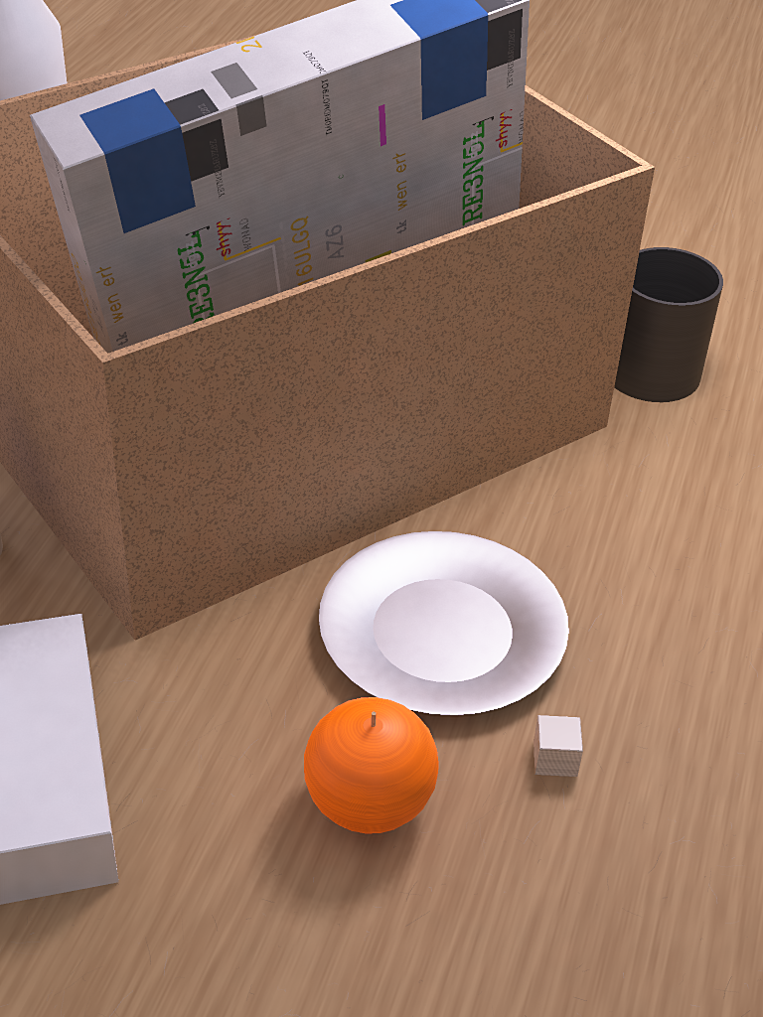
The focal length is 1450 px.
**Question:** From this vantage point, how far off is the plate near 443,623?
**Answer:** 93.7 cm

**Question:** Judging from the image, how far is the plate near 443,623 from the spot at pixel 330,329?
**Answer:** 20.9 cm

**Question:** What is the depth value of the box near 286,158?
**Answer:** 83.9 cm

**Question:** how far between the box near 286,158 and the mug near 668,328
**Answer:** 36.4 cm

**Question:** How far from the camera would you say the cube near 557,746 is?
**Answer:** 84.0 cm

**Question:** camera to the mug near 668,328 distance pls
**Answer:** 107.5 cm

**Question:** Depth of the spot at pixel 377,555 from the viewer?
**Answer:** 96.7 cm

